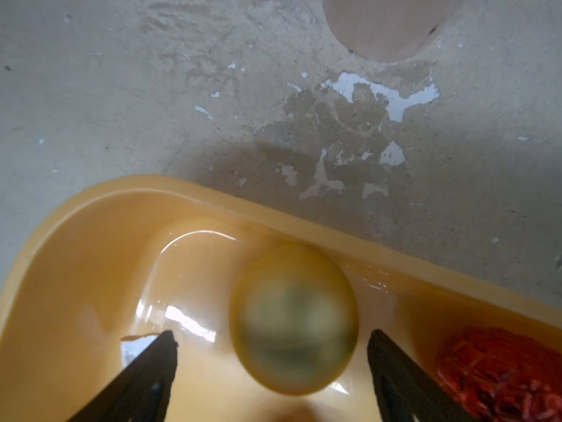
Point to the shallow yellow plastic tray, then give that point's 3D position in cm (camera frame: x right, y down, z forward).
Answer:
(45, 237), at (-7.9, 0.8, 7.6)

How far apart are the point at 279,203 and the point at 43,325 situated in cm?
11.6

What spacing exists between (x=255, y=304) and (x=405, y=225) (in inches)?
3.99

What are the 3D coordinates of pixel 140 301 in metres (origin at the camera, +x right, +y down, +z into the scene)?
(-0.081, 0.049, 0.133)

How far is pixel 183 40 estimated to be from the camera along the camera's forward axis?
0.486ft

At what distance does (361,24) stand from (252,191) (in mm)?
105

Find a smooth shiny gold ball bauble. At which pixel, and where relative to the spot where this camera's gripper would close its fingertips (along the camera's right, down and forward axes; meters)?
(294, 317), offset (0.009, -0.012, -0.003)

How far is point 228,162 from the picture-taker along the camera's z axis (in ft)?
0.475

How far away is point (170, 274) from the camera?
0.442ft

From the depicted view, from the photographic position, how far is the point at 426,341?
133 mm

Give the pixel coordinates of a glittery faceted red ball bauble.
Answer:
(504, 372)

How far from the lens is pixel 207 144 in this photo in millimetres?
145

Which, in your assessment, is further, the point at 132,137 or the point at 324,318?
the point at 132,137

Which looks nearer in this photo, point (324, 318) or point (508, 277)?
point (324, 318)

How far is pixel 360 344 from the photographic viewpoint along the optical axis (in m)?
0.136

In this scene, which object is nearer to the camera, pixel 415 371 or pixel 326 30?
pixel 415 371

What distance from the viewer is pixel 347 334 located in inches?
3.84

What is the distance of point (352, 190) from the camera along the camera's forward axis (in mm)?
145

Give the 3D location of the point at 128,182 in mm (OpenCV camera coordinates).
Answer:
(-52, -9, 78)

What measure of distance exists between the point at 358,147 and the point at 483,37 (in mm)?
101
